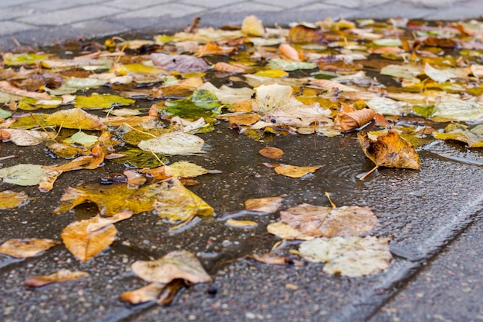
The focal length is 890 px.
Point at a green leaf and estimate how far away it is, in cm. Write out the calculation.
Position in the image: (101, 101)
Endpoints: (74, 102), (135, 101)
Size in pixels = √((135 - 74)² + (102 - 101)²) = 61 px
True size ≈ 5.4 cm
Depth = focal length × true size / size in pixels = 890 × 5.4 / 61 = 78.8 cm
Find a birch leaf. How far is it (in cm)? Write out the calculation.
Position in the image: (349, 255)
Endpoints: (298, 250), (391, 257)
Size in pixels = √((391 - 298)² + (257 - 250)²) = 93 px
True size ≈ 5.6 cm
Depth = focal length × true size / size in pixels = 890 × 5.6 / 93 = 53.6 cm
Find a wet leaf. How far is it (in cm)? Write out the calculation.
Position in the image: (329, 220)
Endpoints: (280, 218), (376, 222)
Size in pixels = √((376 - 280)² + (222 - 218)²) = 96 px
True size ≈ 6.1 cm
Depth = focal length × true size / size in pixels = 890 × 6.1 / 96 = 56.6 cm
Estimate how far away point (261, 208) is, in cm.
57.9
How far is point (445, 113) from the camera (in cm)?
76.8
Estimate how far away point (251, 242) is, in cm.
54.3
